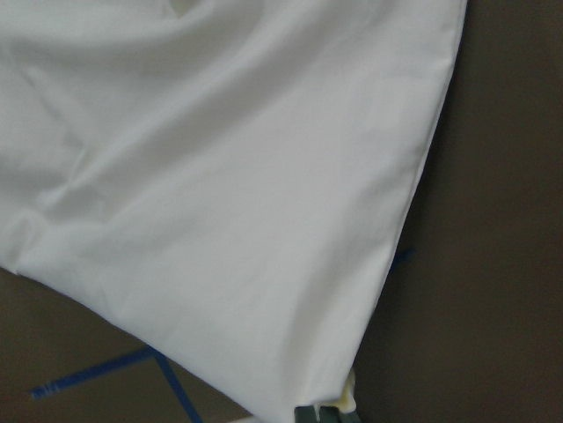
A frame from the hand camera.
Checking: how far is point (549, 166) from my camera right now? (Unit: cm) Approximately 21.9 centimeters
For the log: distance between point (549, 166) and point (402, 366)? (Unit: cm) Approximately 15.2 centimeters
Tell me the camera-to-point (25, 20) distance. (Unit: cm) Approximately 28.3 centimeters
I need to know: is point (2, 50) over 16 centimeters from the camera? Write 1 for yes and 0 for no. 1
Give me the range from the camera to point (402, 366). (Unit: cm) Approximately 27.1 centimeters
